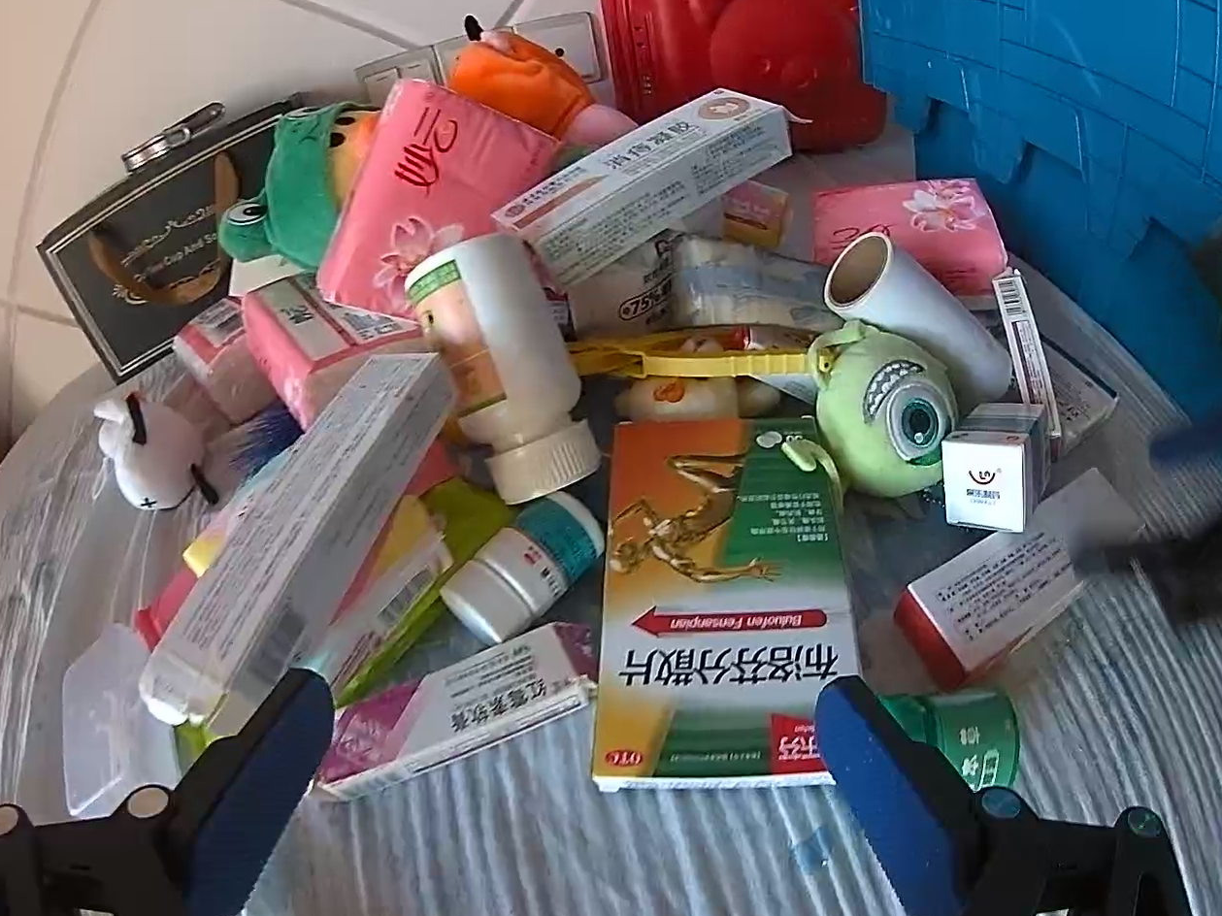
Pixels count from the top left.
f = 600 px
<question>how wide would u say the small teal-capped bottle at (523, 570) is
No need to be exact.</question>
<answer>0.03 metres</answer>
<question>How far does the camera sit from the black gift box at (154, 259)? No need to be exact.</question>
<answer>0.41 metres</answer>
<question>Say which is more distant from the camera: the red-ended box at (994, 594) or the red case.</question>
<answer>the red case</answer>
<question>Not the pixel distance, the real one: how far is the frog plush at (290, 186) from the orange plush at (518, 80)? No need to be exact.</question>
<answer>0.18 metres</answer>
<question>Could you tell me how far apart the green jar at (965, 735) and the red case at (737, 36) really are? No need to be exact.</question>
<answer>0.55 metres</answer>
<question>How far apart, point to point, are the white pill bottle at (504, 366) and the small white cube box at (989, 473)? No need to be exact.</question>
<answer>0.19 metres</answer>
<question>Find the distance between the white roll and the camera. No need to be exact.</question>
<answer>0.21 metres</answer>
